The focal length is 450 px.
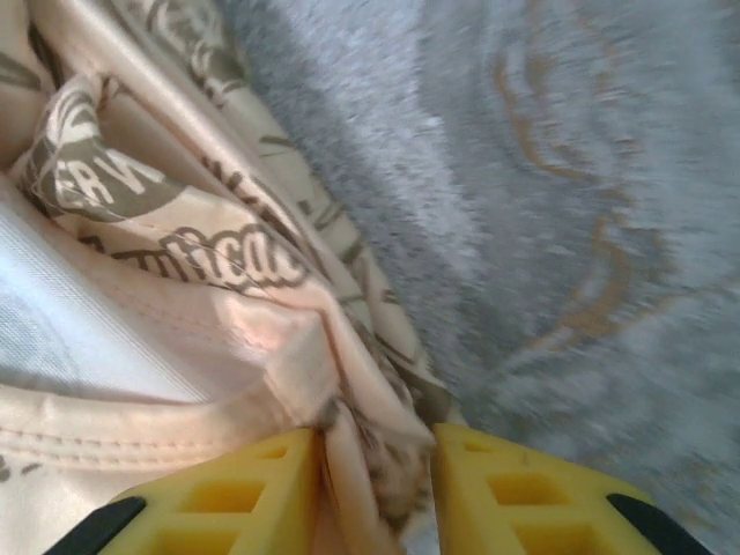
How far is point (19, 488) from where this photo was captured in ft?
0.26

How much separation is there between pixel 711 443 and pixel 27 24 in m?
0.17

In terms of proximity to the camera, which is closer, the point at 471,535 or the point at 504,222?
the point at 471,535

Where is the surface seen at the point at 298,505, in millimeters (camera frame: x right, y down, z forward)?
(-12, 36, 71)

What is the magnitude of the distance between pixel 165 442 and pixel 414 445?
45mm

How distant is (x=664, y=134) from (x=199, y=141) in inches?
3.95

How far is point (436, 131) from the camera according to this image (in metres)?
0.11

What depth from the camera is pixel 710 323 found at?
103 mm

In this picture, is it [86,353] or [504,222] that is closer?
[86,353]

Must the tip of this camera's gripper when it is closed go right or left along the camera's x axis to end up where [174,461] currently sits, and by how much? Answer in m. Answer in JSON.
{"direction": "left", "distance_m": 0.037}

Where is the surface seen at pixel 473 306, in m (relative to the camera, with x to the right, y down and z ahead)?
(0.024, 0.007, 0.108)

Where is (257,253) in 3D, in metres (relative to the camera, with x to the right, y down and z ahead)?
(-0.021, -0.005, 0.084)

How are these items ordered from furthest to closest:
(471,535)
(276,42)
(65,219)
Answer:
(276,42) > (65,219) > (471,535)

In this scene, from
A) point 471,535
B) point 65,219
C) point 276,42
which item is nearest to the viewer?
point 471,535

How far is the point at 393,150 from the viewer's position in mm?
108

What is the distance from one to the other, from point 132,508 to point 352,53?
10.1 centimetres

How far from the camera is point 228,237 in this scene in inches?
3.33

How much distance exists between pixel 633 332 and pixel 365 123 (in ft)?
0.26

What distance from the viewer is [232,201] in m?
0.08

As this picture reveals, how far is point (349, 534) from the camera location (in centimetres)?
7.8

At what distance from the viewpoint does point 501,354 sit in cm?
10.9

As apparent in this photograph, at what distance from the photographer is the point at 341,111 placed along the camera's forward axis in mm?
108

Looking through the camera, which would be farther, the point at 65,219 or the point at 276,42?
the point at 276,42

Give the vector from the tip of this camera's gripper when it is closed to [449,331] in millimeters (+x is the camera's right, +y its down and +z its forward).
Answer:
(18, -23, 16)

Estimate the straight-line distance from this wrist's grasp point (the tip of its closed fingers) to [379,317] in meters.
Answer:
0.03

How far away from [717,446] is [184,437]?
4.66 inches
